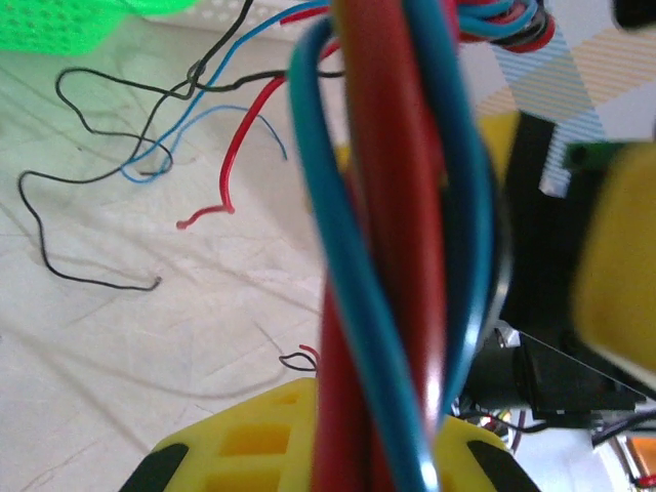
**Question:** Let me know the depth of pixel (277, 78). Use cm. Reply in plain English.
**Answer:** I'd say 35.5 cm.

**Question:** How do pixel (433, 30) and pixel (16, 96) compare, which is closer to the camera? Reply in plain English.
**Answer:** Pixel (433, 30), I think.

**Question:** the depth at pixel (533, 78) in cm? Reply in plain English.
**Answer:** Maybe 59.2 cm.

**Question:** Tell me which of pixel (122, 44) and pixel (288, 205) sits nearer to the lens. Reply in plain English.
**Answer:** That's pixel (122, 44).

**Question:** What's the camera depth reading for pixel (210, 24) in cm? Reply in plain English.
**Answer:** The camera is 32.4 cm from pixel (210, 24).

**Question:** Judging from the image, how far is pixel (433, 30) from pixel (277, 78) in cm? Reply in plain English.
**Answer:** approx 33.3 cm

